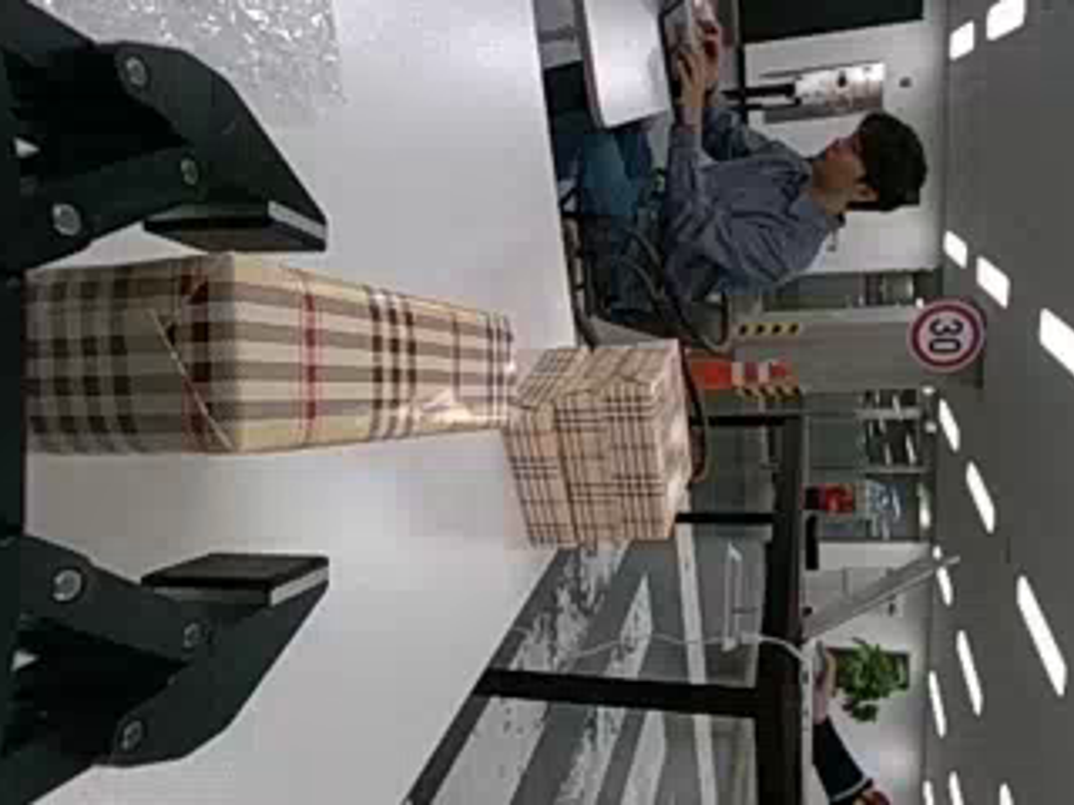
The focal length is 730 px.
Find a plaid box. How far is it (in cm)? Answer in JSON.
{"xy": [226, 353], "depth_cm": 10.8}
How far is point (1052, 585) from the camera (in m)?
5.145
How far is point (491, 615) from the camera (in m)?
0.425
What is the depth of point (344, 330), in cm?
13.1
